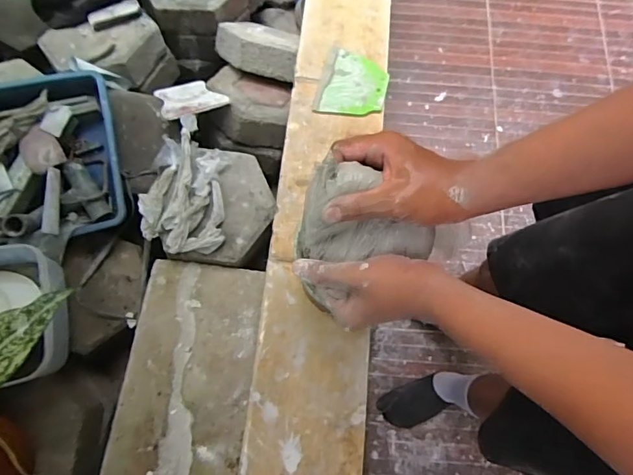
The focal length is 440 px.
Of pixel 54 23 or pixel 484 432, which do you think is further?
pixel 54 23

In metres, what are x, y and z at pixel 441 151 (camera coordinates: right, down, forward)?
(0.385, -0.264, 1.363)

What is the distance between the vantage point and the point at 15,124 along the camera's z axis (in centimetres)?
68.7

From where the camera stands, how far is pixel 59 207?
68.7cm

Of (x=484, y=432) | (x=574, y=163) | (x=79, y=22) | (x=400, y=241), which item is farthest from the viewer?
(x=79, y=22)

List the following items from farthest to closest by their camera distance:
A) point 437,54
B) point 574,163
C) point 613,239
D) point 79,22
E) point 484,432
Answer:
point 437,54 > point 79,22 > point 484,432 > point 613,239 > point 574,163

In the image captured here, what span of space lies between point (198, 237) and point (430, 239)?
439 mm

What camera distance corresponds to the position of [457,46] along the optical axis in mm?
1454

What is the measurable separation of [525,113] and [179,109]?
108.6 centimetres

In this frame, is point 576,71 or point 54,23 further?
point 576,71

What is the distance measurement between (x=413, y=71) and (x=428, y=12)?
0.237 m

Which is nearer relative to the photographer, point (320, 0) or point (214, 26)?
point (320, 0)

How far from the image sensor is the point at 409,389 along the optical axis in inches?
43.63

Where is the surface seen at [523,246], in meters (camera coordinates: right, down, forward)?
(0.296, 0.013, 0.636)

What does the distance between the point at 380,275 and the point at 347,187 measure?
0.247 ft

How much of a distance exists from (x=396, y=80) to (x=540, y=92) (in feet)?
1.508

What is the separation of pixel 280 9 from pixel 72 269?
2.847 feet

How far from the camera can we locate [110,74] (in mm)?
798

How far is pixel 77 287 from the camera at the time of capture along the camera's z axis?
2.338ft

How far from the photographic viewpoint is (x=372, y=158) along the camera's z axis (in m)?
0.354

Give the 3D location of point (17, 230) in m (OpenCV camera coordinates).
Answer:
(-0.447, -0.011, 0.664)

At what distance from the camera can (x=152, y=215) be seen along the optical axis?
2.312 feet

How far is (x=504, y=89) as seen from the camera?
4.645ft
